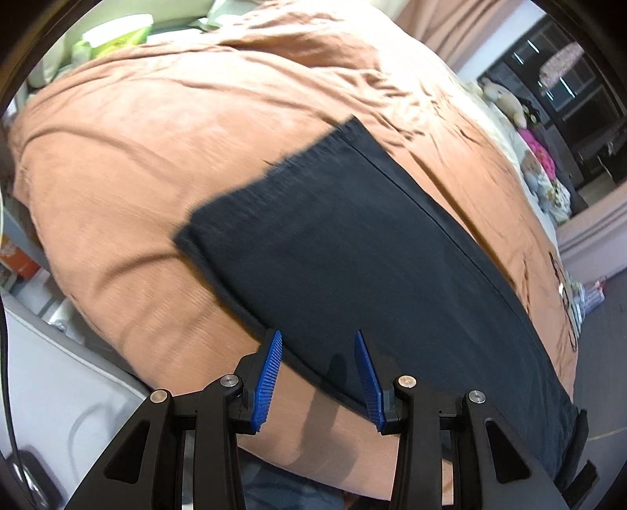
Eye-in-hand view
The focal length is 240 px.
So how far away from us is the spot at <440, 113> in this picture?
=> 521 mm
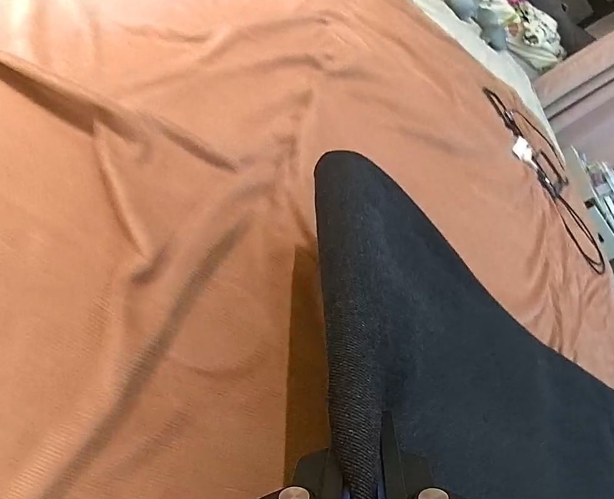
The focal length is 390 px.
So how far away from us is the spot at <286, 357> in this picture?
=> 190 mm
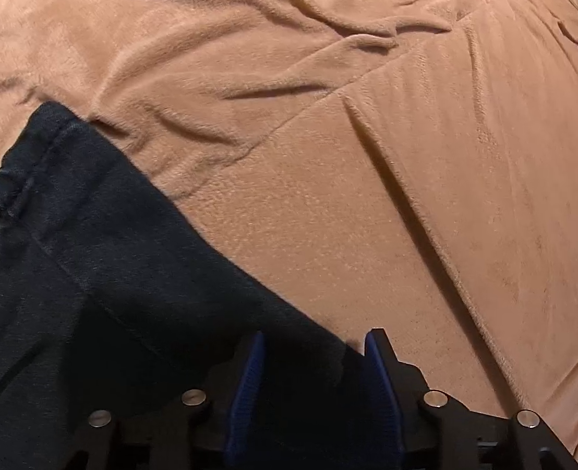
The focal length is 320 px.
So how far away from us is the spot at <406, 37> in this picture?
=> 165 mm
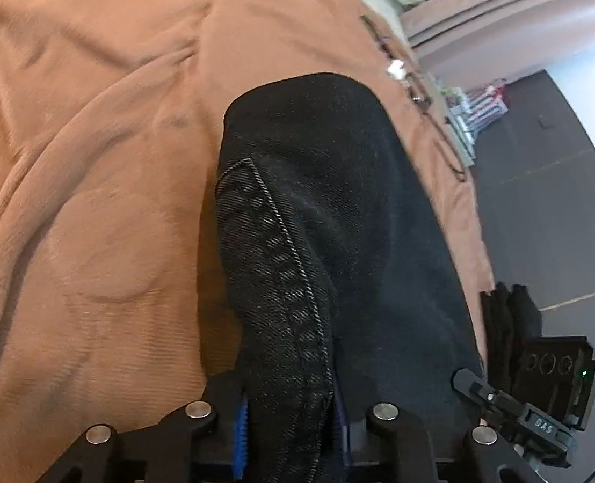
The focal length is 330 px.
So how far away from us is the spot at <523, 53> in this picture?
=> 1228 mm
